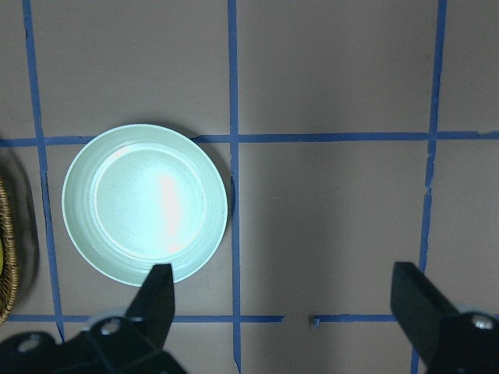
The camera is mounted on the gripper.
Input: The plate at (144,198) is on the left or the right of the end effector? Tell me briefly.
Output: From what I can see, left.
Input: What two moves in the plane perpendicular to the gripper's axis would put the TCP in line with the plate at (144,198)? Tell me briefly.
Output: Move 6.1 in left and 1.5 in down.
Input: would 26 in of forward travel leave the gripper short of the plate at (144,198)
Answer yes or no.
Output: No.
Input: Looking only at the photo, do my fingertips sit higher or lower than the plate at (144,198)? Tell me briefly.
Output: The fingertips are lower in the photo.
